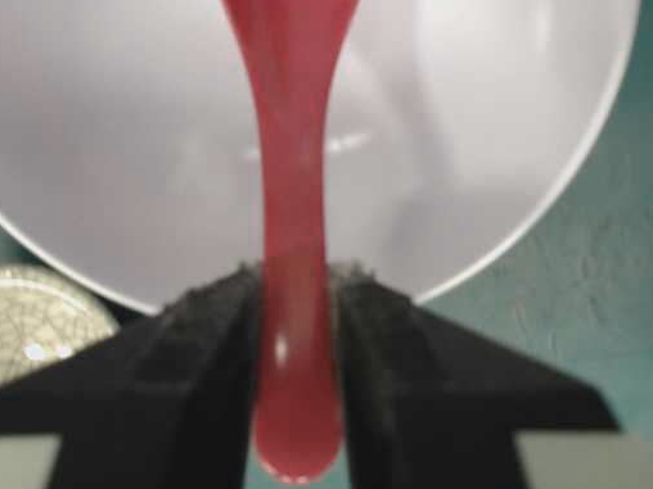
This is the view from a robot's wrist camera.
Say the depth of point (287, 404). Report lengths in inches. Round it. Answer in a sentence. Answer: In this image, the depth of point (287, 404) is roughly 6 inches.
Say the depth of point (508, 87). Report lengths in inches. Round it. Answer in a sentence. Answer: In this image, the depth of point (508, 87) is roughly 7 inches.
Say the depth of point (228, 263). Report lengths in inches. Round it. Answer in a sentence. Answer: In this image, the depth of point (228, 263) is roughly 8 inches.
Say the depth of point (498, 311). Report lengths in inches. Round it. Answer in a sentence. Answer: In this image, the depth of point (498, 311) is roughly 11 inches.
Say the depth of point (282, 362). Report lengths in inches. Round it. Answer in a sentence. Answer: In this image, the depth of point (282, 362) is roughly 6 inches.
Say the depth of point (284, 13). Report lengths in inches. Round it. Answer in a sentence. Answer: In this image, the depth of point (284, 13) is roughly 6 inches.
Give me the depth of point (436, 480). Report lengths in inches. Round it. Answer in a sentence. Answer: The depth at point (436, 480) is 3 inches.
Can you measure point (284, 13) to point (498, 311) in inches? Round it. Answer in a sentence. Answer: A string stretched from point (284, 13) to point (498, 311) would measure 6 inches.
